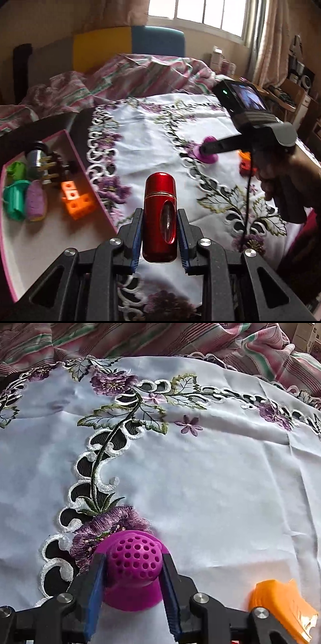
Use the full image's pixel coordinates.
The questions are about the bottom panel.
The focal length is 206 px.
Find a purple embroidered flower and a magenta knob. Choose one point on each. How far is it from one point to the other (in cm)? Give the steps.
Purple embroidered flower: pixel (103, 525), depth: about 15.0 cm
Magenta knob: pixel (133, 562), depth: about 10.0 cm
Difference across the image: about 2.6 cm
Depth difference = 15.0 - 10.0 = 5.0 cm
Total distance = sqrt(difference across the image^2 + depth difference^2) = sqrt(2.6^2 + 5.0^2) = 5.6 cm
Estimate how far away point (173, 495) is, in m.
0.16
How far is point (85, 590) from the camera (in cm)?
8.5
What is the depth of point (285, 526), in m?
0.15
